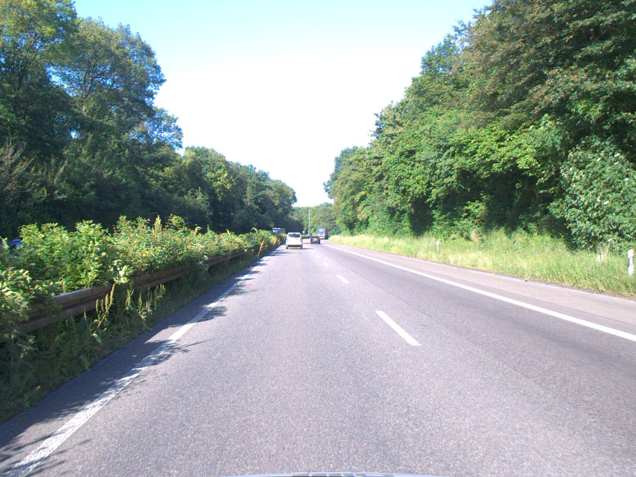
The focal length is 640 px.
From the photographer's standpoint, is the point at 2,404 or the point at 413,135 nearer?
the point at 2,404

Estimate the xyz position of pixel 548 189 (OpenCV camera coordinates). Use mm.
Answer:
(11774, -2396, 32971)

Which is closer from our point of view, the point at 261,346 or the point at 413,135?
the point at 261,346

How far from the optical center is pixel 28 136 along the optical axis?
58407mm

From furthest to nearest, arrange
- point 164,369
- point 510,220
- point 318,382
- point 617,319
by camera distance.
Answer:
point 510,220, point 617,319, point 164,369, point 318,382

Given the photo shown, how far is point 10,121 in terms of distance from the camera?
5251cm

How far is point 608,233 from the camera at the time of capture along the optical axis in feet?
77.7

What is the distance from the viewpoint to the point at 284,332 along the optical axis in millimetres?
9990

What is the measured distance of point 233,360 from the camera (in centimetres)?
772

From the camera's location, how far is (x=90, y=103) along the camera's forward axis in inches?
2874

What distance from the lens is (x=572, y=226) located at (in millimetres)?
27740

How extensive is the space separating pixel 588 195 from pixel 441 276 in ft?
20.2

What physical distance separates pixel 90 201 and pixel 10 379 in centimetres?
5309

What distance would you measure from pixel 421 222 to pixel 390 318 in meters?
52.0

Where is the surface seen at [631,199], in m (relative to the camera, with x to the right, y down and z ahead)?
(11.00, -1.30, 22.70)

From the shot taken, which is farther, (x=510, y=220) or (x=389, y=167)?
(x=389, y=167)

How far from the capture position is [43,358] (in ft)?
21.0

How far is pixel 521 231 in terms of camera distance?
3507 cm

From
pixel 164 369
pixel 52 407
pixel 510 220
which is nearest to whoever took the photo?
pixel 52 407

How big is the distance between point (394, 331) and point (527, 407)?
4.53 metres

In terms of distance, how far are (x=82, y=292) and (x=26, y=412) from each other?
10.2 ft

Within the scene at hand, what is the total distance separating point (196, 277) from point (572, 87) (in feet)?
46.4

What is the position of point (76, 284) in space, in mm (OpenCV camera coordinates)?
(-3345, 606, 8865)
